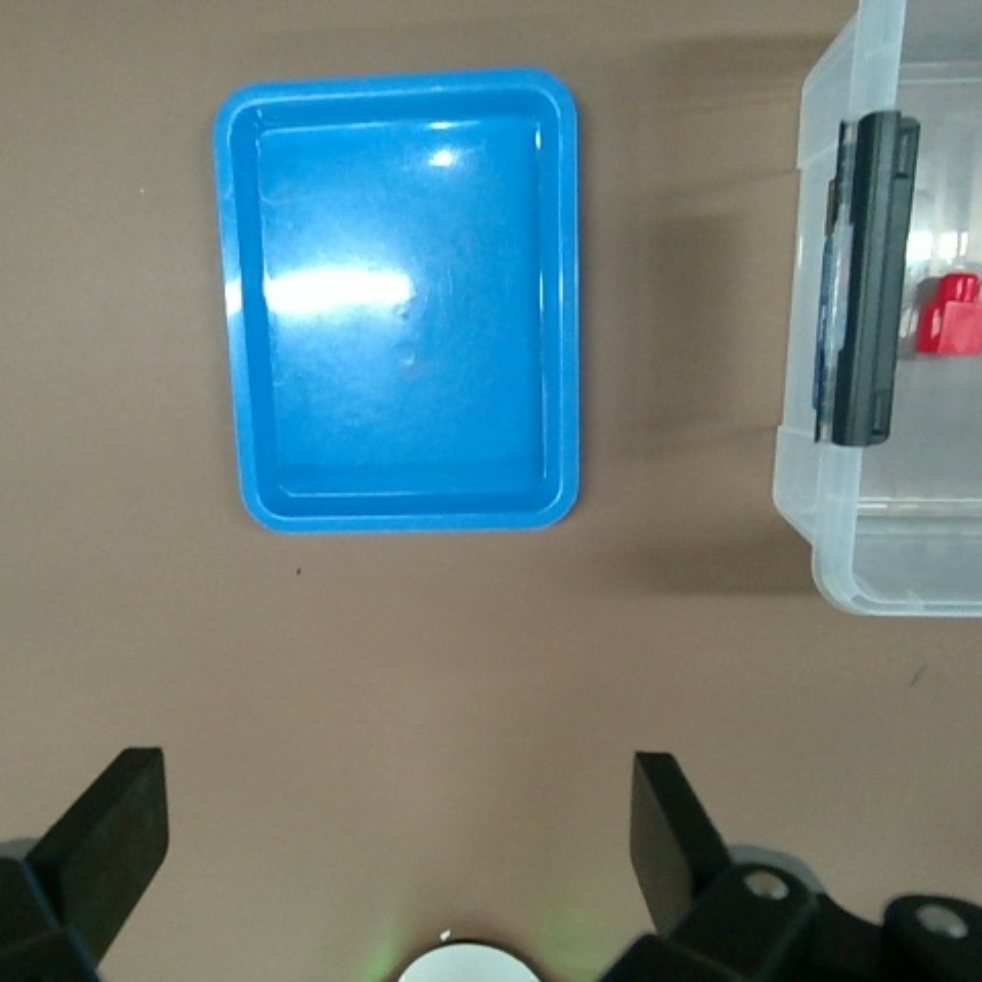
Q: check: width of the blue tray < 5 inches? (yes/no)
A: no
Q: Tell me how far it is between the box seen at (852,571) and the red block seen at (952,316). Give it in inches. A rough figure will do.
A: 9 inches
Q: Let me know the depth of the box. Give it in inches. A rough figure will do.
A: 18 inches
